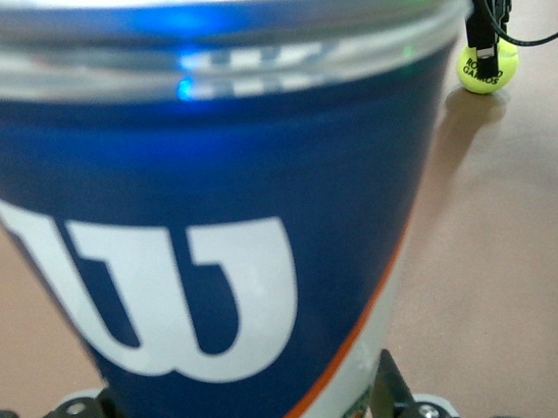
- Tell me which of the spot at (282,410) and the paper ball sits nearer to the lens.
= Paper ball not visible
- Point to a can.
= (205,232)
